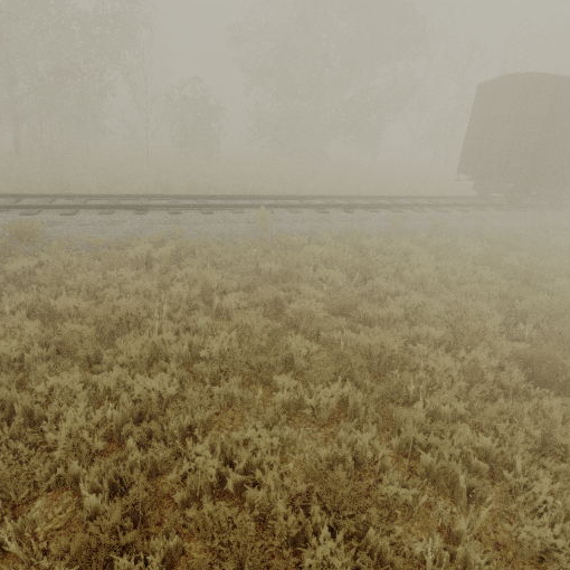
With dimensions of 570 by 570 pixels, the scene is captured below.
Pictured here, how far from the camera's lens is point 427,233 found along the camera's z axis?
11.2 m

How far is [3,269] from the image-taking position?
23.9 ft

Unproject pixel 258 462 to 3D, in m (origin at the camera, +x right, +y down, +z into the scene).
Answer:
(-0.28, 1.79, 3.75)

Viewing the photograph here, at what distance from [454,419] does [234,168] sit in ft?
75.0

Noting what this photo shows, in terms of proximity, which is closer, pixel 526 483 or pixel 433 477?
pixel 526 483

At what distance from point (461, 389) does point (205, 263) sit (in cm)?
587

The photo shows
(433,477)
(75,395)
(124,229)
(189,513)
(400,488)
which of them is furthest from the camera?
(124,229)

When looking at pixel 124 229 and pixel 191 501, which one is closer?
pixel 191 501

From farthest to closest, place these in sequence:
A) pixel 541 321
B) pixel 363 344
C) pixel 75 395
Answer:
1. pixel 541 321
2. pixel 363 344
3. pixel 75 395

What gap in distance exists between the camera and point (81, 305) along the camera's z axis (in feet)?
18.9

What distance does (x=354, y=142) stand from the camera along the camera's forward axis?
33285 mm

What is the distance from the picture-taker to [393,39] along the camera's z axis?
26.8 meters

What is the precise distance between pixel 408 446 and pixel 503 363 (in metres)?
2.55

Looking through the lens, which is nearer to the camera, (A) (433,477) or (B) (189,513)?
(B) (189,513)

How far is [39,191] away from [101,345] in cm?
1116

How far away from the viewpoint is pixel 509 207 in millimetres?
15182

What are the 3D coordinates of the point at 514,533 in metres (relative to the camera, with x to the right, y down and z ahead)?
(1.99, 2.15, 3.34)

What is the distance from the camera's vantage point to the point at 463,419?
4.86 m

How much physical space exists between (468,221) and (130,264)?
38.3ft

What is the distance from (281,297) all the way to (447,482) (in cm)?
403

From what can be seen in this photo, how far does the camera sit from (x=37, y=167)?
19.2m
